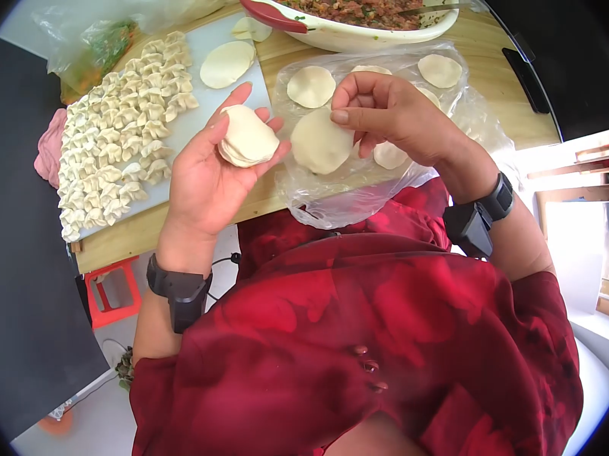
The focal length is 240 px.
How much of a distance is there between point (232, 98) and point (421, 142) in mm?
191

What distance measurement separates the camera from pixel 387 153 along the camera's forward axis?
278 millimetres

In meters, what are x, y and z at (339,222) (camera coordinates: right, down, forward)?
(0.034, -0.006, 0.232)

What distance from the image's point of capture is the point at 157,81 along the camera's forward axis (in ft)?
0.839

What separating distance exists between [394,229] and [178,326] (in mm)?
326

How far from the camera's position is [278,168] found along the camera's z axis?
0.285m

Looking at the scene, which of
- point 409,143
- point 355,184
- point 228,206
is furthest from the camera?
point 355,184

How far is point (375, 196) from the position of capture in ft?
0.876

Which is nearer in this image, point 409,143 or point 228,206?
point 409,143

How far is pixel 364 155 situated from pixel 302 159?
66 mm

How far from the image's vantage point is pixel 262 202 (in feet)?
0.969

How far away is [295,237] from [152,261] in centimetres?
20.7

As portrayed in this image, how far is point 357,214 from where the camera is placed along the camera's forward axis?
24.4cm

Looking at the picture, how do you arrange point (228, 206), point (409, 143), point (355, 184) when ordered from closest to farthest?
point (409, 143), point (228, 206), point (355, 184)

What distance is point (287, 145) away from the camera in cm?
24.4

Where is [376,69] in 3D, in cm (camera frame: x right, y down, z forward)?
(10.5, -22.5, 26.6)

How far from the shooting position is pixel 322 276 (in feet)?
0.594

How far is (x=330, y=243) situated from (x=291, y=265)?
52mm

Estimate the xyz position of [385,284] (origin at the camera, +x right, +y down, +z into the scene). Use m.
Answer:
(0.061, 0.043, 0.165)

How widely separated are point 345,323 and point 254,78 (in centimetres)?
31.5

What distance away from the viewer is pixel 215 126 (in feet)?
0.583

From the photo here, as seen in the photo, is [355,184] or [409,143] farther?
[355,184]
